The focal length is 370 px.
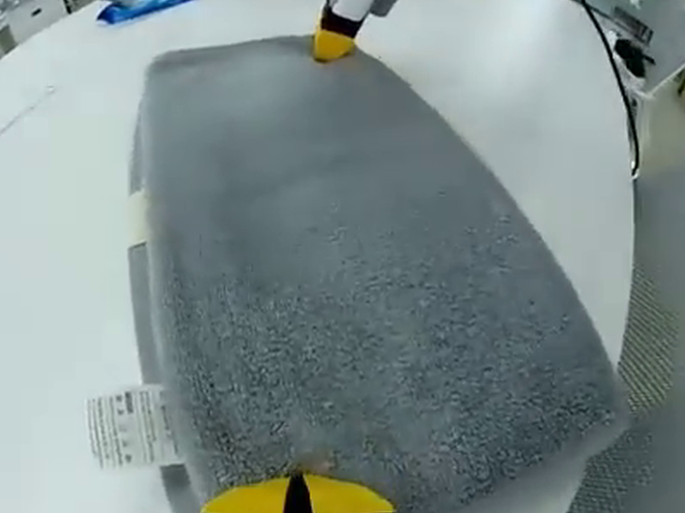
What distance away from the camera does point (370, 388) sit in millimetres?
120

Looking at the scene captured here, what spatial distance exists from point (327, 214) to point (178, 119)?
12.5 centimetres

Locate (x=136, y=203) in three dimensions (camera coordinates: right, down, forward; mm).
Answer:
(-113, -33, 180)

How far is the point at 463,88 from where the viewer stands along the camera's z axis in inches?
11.03

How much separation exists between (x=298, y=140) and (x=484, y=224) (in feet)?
0.348

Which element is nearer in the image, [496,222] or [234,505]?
[234,505]

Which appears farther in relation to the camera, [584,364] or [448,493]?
[584,364]

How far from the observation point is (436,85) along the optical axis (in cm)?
27.8

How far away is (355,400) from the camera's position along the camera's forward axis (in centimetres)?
11.7

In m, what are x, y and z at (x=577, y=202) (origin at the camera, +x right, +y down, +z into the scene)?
(0.162, -0.043, 0.213)

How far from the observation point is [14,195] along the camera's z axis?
198mm

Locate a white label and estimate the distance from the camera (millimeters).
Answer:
(131, 424), 103 millimeters

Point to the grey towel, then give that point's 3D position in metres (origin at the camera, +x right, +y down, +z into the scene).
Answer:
(358, 272), at (0.006, 0.006, 0.146)

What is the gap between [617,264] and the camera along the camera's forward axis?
0.612 feet

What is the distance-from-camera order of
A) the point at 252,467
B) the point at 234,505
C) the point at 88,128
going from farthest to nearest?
the point at 88,128
the point at 252,467
the point at 234,505

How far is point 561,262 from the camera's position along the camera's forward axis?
181mm

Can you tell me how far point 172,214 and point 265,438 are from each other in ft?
0.362

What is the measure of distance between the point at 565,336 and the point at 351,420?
0.100 metres

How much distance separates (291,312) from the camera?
13.4 cm
